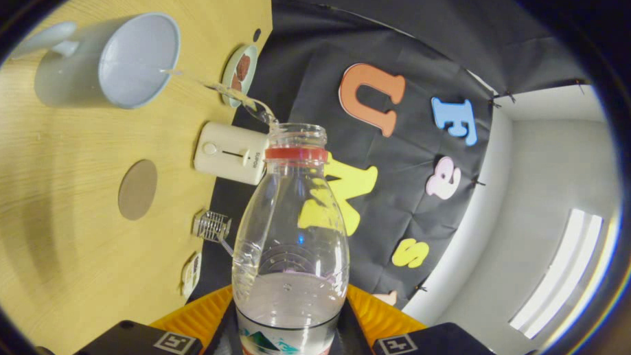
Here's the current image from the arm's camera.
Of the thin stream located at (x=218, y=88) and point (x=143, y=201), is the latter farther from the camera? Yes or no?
no
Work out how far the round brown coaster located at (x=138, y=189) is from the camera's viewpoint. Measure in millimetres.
243 millimetres
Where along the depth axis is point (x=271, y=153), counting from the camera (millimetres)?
106 millimetres
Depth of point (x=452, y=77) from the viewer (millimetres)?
926 millimetres
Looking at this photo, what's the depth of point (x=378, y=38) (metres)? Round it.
0.80 metres
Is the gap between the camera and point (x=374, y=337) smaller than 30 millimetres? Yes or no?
no
